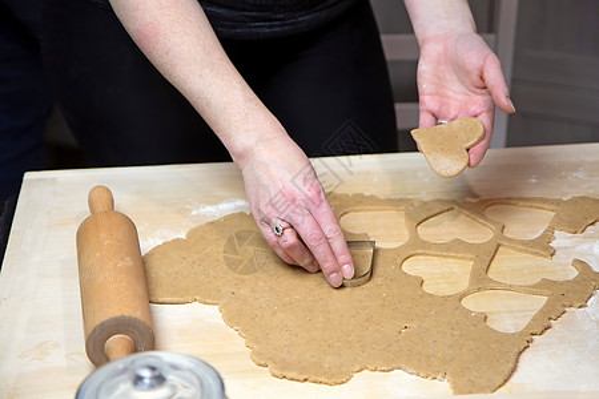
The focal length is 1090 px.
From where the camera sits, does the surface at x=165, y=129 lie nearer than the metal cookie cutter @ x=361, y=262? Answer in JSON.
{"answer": false}
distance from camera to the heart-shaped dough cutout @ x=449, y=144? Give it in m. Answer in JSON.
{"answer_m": 1.32}
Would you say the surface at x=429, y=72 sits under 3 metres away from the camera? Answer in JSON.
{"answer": true}
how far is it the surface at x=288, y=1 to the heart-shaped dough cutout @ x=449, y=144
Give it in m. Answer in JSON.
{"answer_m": 0.32}
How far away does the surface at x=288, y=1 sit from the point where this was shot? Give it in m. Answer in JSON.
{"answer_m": 1.48}
